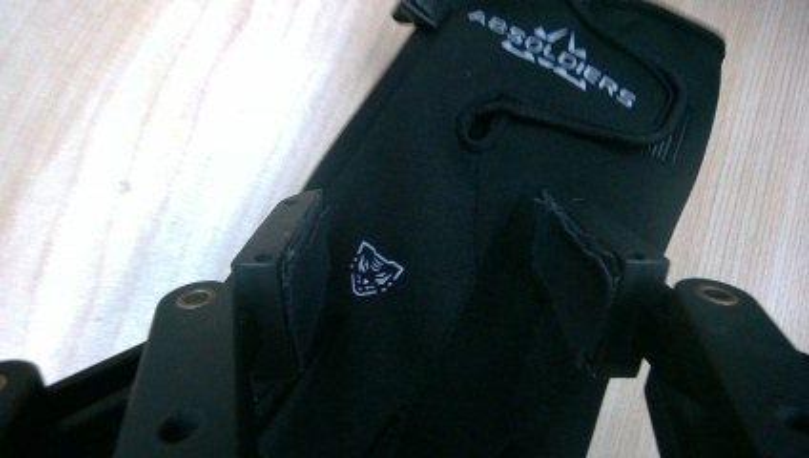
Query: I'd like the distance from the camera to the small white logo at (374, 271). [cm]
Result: Looks like 9.4 cm.
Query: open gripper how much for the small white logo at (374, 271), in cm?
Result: Close to 1.1 cm.
